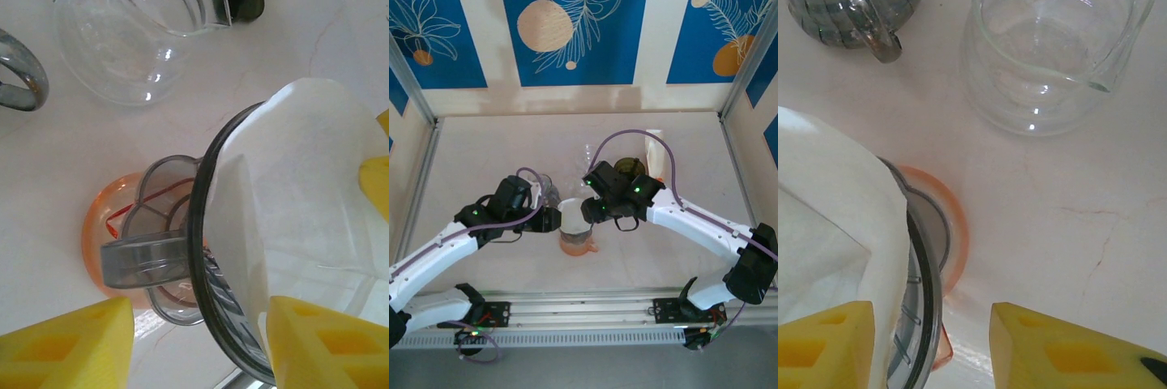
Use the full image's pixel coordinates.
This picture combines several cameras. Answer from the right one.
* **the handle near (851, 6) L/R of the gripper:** left
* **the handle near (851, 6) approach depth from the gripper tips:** 14.6 centimetres
